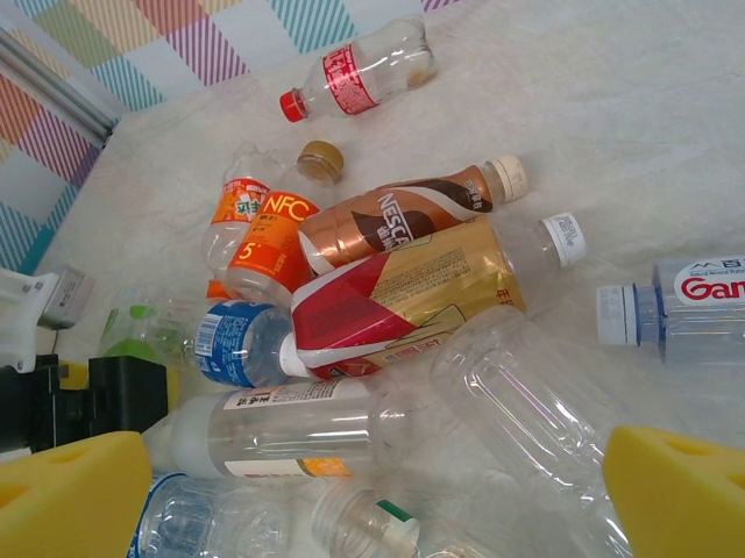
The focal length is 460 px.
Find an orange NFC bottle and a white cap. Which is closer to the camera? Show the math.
Orange NFC bottle: at (268, 270), depth ≈ 34.1 cm
White cap: at (617, 301), depth ≈ 23.3 cm
Compare the depths: 23.3 < 34.1
Answer: white cap
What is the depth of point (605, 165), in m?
0.320
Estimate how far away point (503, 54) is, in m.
0.420
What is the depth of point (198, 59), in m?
0.643
